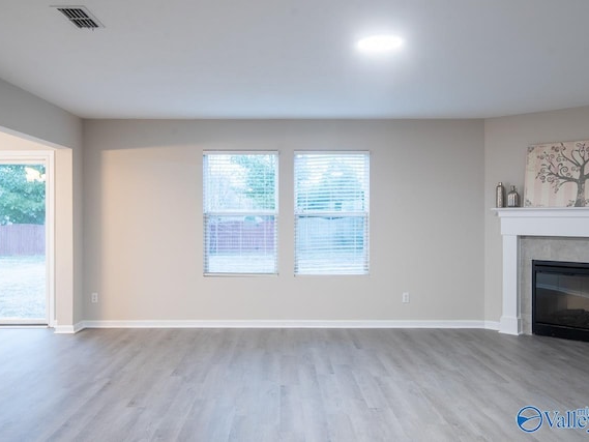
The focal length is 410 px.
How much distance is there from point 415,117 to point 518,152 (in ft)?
4.20

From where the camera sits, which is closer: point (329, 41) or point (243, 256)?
point (329, 41)

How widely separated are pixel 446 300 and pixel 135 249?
3.97 meters

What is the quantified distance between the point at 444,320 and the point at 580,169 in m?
2.30

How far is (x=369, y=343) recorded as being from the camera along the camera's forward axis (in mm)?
4503

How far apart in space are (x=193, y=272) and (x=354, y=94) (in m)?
2.86

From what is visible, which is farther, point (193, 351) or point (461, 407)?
point (193, 351)

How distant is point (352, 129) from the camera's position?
516 centimetres

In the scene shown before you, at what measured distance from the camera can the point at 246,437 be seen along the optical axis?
2.55 m

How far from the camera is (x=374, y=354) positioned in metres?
4.12

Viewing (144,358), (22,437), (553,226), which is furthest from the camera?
(553,226)

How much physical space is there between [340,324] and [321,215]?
1383mm

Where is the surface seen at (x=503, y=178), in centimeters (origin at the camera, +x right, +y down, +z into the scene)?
(255, -52, 503)

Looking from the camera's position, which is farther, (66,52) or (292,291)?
(292,291)

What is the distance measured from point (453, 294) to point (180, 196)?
3650 mm

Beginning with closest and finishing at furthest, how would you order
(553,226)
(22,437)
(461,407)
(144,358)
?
(22,437) → (461,407) → (144,358) → (553,226)

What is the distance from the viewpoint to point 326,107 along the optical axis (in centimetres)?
454

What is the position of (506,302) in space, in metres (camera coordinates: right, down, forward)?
(2.55, 0.98, 4.95)

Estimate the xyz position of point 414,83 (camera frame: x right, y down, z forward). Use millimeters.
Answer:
(1093, -1255, 3742)

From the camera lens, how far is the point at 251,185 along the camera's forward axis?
5.18 m

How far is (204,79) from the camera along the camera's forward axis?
3577mm

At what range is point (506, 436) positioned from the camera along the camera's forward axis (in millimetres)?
2596

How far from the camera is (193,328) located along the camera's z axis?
16.4 feet
